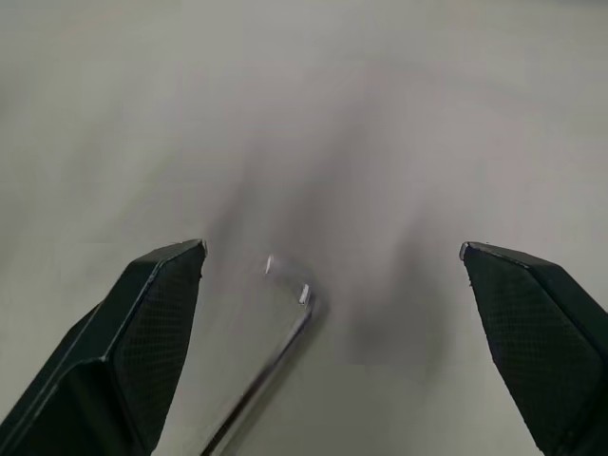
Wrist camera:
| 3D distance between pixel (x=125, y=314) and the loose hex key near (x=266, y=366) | 81mm |
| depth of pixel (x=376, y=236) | 157mm |
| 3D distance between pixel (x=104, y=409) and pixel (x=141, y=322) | 14mm |
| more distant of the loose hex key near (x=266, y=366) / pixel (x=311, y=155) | pixel (x=311, y=155) |
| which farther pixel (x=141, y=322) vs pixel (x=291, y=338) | pixel (x=291, y=338) |
